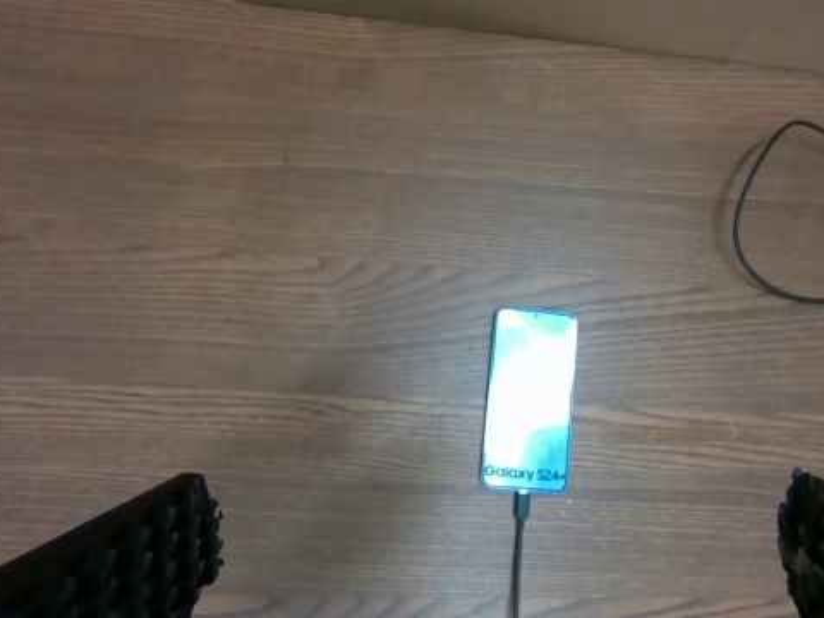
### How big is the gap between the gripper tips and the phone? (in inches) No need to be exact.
16 inches from the fingertips.

